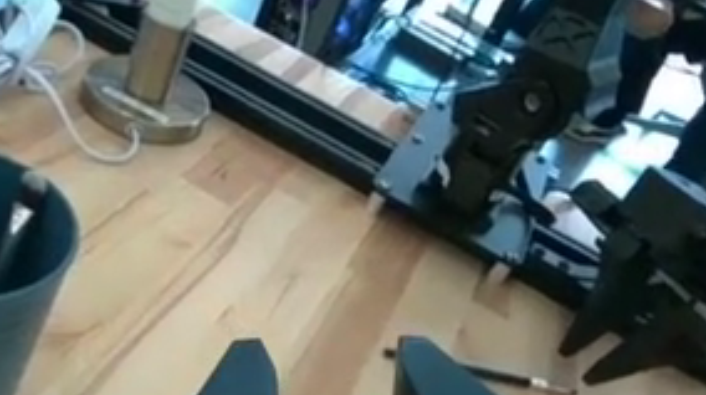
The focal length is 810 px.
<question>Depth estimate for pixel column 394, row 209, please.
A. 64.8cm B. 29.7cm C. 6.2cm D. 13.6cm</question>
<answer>A</answer>
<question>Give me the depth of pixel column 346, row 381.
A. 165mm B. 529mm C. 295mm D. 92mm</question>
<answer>D</answer>
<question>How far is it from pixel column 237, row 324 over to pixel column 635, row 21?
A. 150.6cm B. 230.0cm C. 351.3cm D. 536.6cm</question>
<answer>A</answer>
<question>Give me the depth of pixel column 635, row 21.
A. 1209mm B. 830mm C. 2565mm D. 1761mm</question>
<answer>D</answer>
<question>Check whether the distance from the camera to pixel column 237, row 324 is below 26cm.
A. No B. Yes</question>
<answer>A</answer>
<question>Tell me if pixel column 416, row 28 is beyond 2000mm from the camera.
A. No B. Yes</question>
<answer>B</answer>
